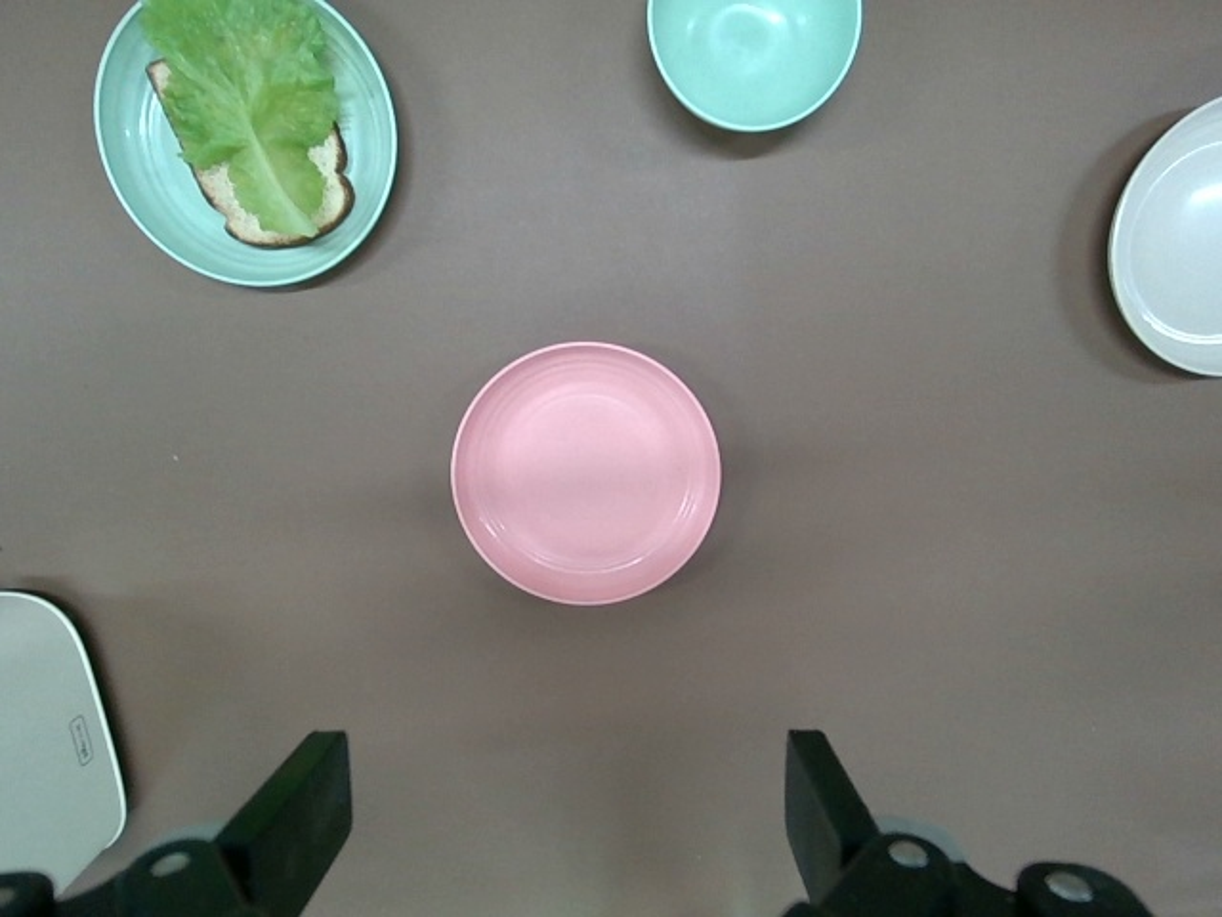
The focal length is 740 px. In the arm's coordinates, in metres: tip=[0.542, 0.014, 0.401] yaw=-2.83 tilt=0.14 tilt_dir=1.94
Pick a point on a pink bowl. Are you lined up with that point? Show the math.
Pink bowl: pixel (587, 463)
Spot straight below the gripper: (598, 425)
Error right in the picture ≈ -0.009 m
Error up in the picture ≈ -0.029 m
Picture right, in the arm's axes = (cos(yaw), sin(yaw)) = (cos(-2.83), sin(-2.83)) = (-0.952, -0.307)
Picture up, in the arm's axes = (-sin(yaw), cos(yaw)) = (0.307, -0.952)
Move = error right × picture right + error up × picture up = -0.009 × (-0.952, -0.307) + (-0.029) × (0.307, -0.952) = (0.000, 0.030) m
New position = tip + move = (0.542, 0.014) + (0.000, 0.030) = (0.542, 0.044) m
Distance to move = √(0.000² + 0.030²) = 0.030 m
Lined up (within 0.02 m)? 0.030 ≥ 0.02, so no
